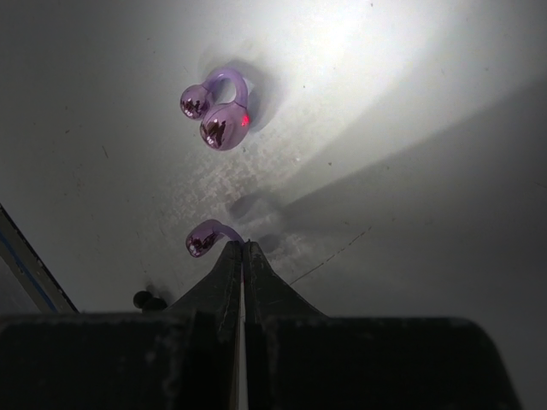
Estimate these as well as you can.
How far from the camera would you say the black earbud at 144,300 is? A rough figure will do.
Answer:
The depth is 24cm.
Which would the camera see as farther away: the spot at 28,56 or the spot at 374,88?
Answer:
I'd go with the spot at 28,56.
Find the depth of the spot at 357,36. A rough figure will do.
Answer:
The depth is 10cm.
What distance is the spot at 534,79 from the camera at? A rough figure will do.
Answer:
It's about 9cm away.
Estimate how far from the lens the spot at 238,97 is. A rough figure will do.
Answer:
I'd estimate 13cm.
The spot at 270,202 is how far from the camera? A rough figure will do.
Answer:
It's 15cm away.
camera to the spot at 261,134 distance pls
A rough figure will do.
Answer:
Its depth is about 14cm.
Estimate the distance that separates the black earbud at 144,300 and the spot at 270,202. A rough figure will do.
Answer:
That's roughly 15cm.
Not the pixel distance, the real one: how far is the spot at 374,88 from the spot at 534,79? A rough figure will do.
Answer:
It's about 4cm.
